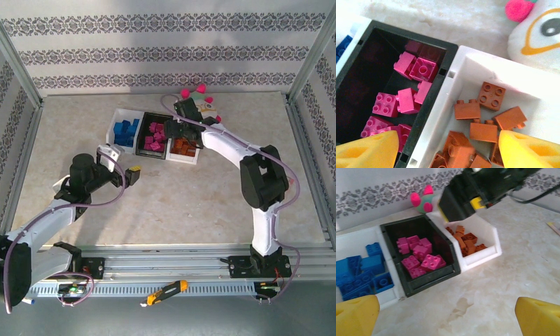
sideways offset of the black bin at pixel (420,124) from fingertips	Left 2.7 centimetres
the black bin at pixel (420,124) along-axis distance ahead of gripper	3.3 centimetres
